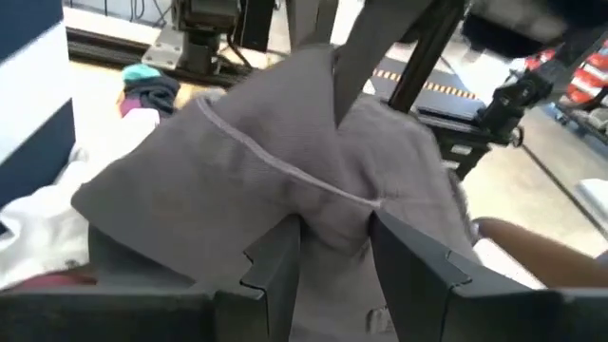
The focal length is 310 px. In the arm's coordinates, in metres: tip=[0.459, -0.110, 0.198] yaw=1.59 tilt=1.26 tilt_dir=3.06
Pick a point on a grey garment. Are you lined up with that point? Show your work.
Grey garment: pixel (250, 161)
Going straight down, the gripper lands at: (335, 227)
Gap right in the image ≈ -0.035 m
Gap up in the image ≈ 0.015 m
Image right, in the arm's axes = (cos(yaw), sin(yaw)) = (cos(1.59), sin(1.59)) = (-0.019, 1.000)
Image up, in the arm's axes = (-sin(yaw), cos(yaw)) = (-1.000, -0.019)
Move = gap right * image right + gap up * image up = -0.035 * (-0.019, 1.000) + 0.015 * (-1.000, -0.019) = (-0.014, -0.035) m
Goal = tip + move = (0.459, -0.110) + (-0.014, -0.035) = (0.445, -0.145) m
Length of the move = sqrt((-0.014)^2 + (-0.035)^2) = 0.038 m
Lined up (within 0.02 m)? 0.038 >= 0.02, so no
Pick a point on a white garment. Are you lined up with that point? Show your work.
White garment: pixel (43, 242)
Going straight down, the gripper lands at: (335, 227)
Gap right in the image ≈ -0.171 m
Gap up in the image ≈ 0.071 m, ignoring height (the point only appears below the landing spot because of the viewpoint)
Image right, in the arm's axes = (cos(yaw), sin(yaw)) = (cos(1.59), sin(1.59)) = (-0.019, 1.000)
Image up, in the arm's axes = (-sin(yaw), cos(yaw)) = (-1.000, -0.019)
Move = gap right * image right + gap up * image up = -0.171 * (-0.019, 1.000) + 0.071 * (-1.000, -0.019) = (-0.068, -0.172) m
Goal = tip + move = (0.459, -0.110) + (-0.068, -0.172) = (0.391, -0.282) m
Length of the move = sqrt((-0.068)^2 + (-0.172)^2) = 0.185 m
Lined up (within 0.02 m)? 0.185 >= 0.02, so no
